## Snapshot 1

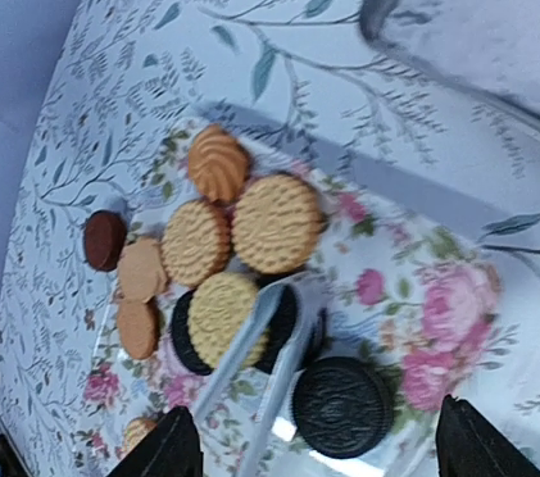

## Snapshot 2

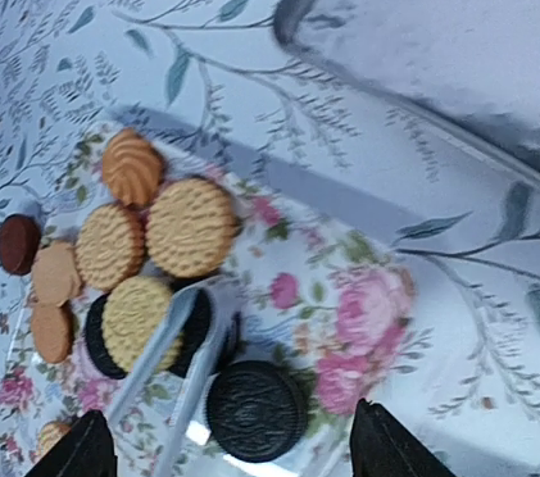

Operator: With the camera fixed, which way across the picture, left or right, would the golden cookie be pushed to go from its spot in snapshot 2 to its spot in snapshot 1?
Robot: right
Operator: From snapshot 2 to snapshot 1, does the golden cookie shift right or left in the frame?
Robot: right
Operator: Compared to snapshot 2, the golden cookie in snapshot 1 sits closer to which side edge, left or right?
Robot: right
